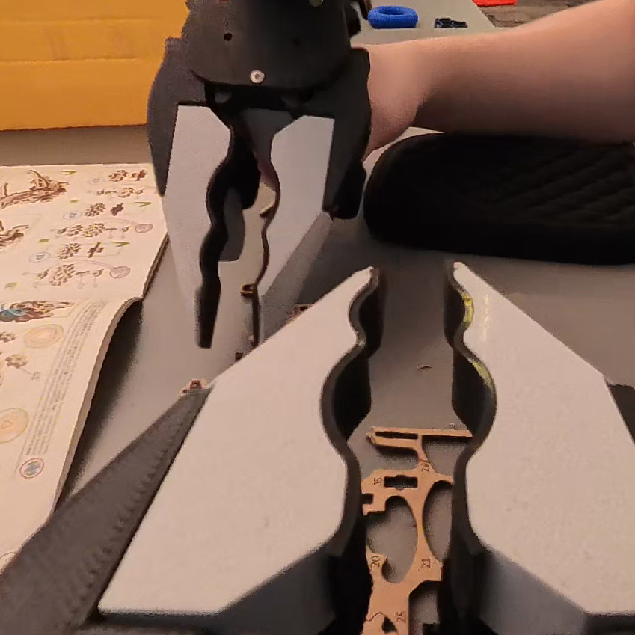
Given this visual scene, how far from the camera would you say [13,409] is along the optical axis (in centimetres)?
25.4

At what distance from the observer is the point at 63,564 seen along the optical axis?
75 millimetres

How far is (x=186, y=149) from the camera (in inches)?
10.54

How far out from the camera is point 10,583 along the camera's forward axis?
0.074 meters

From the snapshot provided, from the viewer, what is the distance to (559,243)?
1.022 ft

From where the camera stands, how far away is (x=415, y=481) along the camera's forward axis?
0.716 feet

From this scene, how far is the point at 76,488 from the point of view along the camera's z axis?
0.235 m
